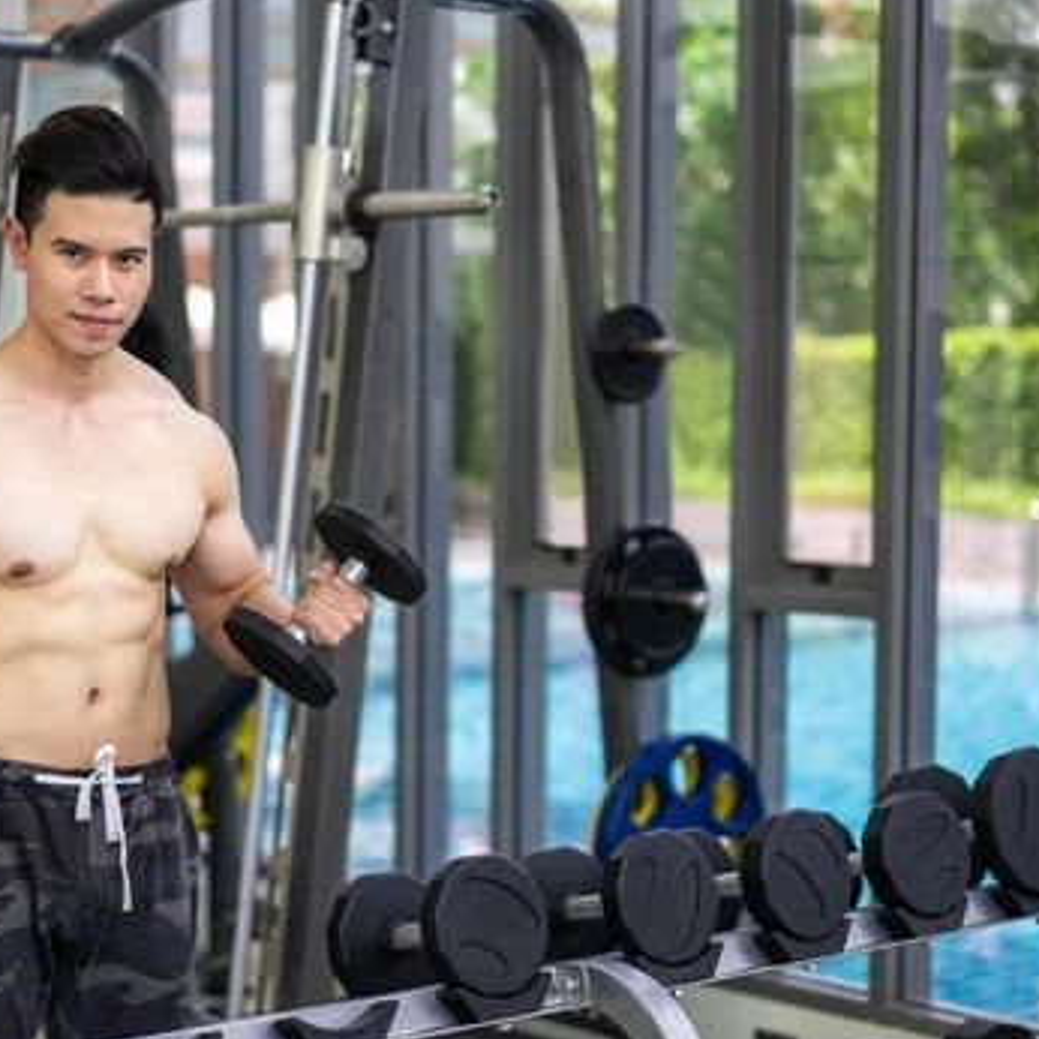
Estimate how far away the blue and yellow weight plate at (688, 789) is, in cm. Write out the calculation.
Endpoints: (596, 811), (764, 810)
True size ≈ 24.8 cm
Apparent size = √((764 - 596)² + (811 - 810)²) = 168 px
Focal length ≈ 4260 px
Depth = focal length × true size / apparent size = 4260 × 24.8 / 168 = 628.9 cm
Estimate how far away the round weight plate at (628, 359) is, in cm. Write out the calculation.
Endpoints: (633, 303), (633, 404)
True size ≈ 15.2 cm
Apparent size = 404 - 303 = 101 px
Depth = focal length × true size / apparent size = 4260 × 15.2 / 101 = 641.1 cm
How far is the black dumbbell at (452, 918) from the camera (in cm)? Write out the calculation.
Endpoints: (327, 928), (550, 928)
True size ≈ 20.2 cm
Apparent size = 550 - 327 = 223 px
Depth = focal length × true size / apparent size = 4260 × 20.2 / 223 = 385.9 cm
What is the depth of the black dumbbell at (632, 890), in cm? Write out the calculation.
Endpoints: (549, 919), (739, 890)
True size ≈ 18.7 cm
Apparent size = √((739 - 549)² + (919 - 890)²) = 192 px
Depth = focal length × true size / apparent size = 4260 × 18.7 / 192 = 414.9 cm
